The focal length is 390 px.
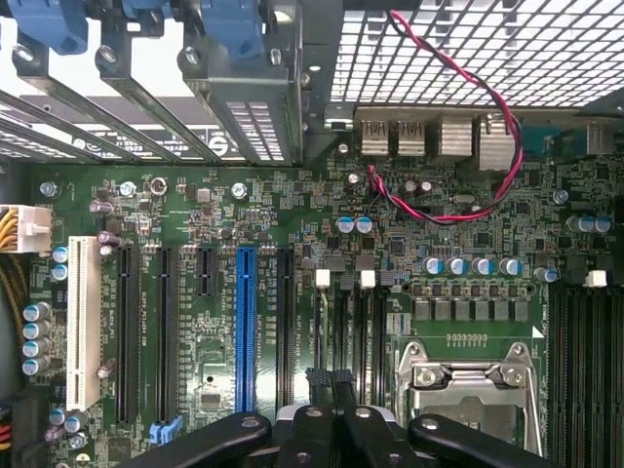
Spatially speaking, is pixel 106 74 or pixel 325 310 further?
pixel 325 310

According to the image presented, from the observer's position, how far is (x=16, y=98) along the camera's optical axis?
11.2cm

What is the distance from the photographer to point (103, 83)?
0.102 meters

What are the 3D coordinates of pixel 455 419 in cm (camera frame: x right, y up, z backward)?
(7.6, -9.5, -20.0)

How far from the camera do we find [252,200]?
203 millimetres

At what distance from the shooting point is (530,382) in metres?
0.200

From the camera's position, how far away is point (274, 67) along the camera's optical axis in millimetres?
93

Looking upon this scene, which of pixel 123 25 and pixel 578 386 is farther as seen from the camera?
pixel 578 386

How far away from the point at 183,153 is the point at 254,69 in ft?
0.327

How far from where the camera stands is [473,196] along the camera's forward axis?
203 millimetres

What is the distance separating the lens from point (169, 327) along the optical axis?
19.9 centimetres

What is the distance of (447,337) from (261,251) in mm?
108

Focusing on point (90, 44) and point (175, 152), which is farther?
point (175, 152)

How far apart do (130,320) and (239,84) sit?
0.495 feet

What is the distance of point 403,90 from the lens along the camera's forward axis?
15.1 cm

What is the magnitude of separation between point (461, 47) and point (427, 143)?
77 mm

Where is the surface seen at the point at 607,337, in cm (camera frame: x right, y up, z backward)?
(15.7, -5.3, -20.1)

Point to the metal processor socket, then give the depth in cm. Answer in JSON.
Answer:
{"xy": [468, 391], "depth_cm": 19.5}
